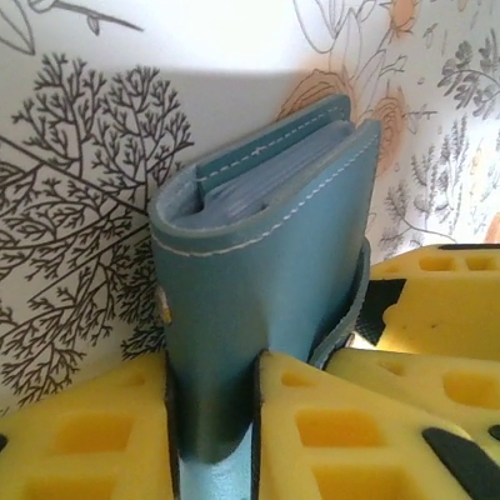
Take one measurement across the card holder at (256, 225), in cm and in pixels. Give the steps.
Real size ≈ 6.4 cm
Opposite edges: (222, 457), (271, 126)
Size in pixels = sqrt((271 - 222)^2 + (457 - 126)^2) = 335 px
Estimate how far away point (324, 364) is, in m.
0.113
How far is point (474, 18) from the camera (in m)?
0.184
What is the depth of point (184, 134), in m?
0.090
